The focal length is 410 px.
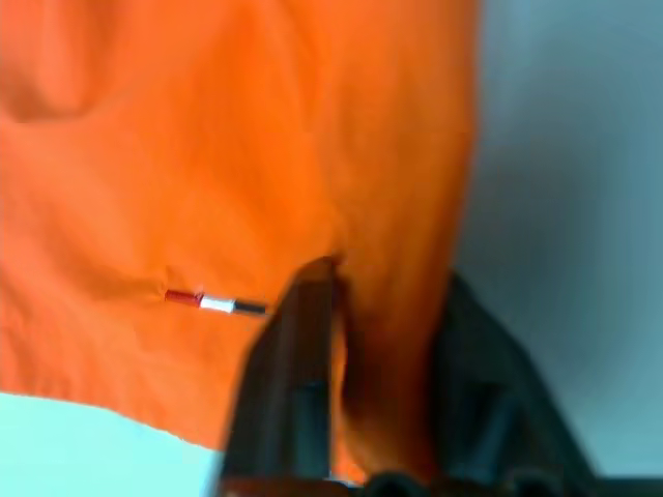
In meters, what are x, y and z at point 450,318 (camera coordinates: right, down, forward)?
(0.020, 0.012, 0.068)

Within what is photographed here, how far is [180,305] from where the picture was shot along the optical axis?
0.403ft

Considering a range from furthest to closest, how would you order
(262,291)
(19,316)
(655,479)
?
(19,316) → (262,291) → (655,479)

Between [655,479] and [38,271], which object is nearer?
[655,479]

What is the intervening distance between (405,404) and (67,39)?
13.4 centimetres

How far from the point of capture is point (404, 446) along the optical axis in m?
0.072

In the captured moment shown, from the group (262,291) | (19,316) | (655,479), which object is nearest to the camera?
(655,479)

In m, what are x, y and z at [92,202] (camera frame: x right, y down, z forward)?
(-0.075, -0.014, 0.127)

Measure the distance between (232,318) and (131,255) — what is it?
41 mm

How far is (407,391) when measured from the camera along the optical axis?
7.0cm

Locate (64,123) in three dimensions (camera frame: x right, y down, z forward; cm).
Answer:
(-8.1, -3.8, 12.4)

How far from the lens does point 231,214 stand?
0.107m

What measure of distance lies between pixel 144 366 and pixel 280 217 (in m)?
0.074

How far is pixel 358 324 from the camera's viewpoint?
74mm

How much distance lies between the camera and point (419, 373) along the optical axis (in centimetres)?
6.9

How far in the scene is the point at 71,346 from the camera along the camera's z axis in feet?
0.483

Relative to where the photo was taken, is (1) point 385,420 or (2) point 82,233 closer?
(1) point 385,420

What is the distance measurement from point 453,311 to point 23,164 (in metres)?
0.142

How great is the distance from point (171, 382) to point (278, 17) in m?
0.110

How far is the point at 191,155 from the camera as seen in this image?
0.108 m

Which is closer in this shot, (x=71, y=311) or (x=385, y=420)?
(x=385, y=420)

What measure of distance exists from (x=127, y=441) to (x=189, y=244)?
0.311 ft

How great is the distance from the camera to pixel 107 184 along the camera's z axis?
4.82 inches
